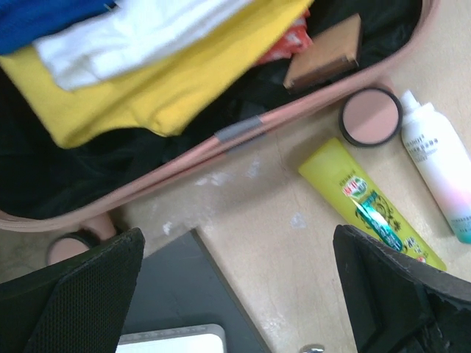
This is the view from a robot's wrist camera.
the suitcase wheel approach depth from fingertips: 6in
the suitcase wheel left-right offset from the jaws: 4in right
